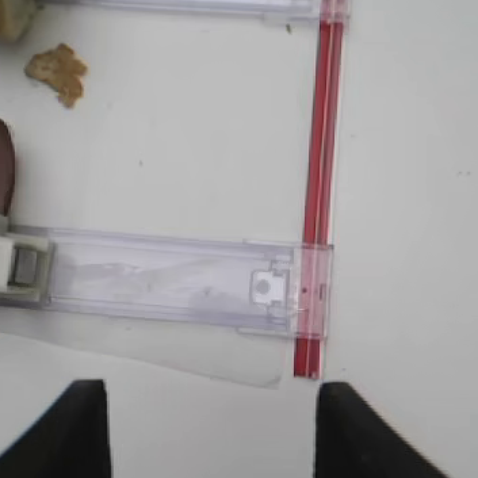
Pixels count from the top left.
**Question:** What's the lateral misalignment of the crumb at (57, 68) relative to the jaws? Give it in cm. Tell me briefly.
**Answer:** 6.5 cm to the left, approximately.

**Question:** Vertical offset of the crumb at (57, 68) w.r.t. gripper axis, end-effector frame. Give it in cm. Tell me briefly.
**Answer:** It's 4.2 cm up.

**Question:** How much further along its pointing direction must the tool tip go to reach the level of the crumb at (57, 68)? Give it in cm. Tell me briefly.
**Answer:** 19.2 cm more.

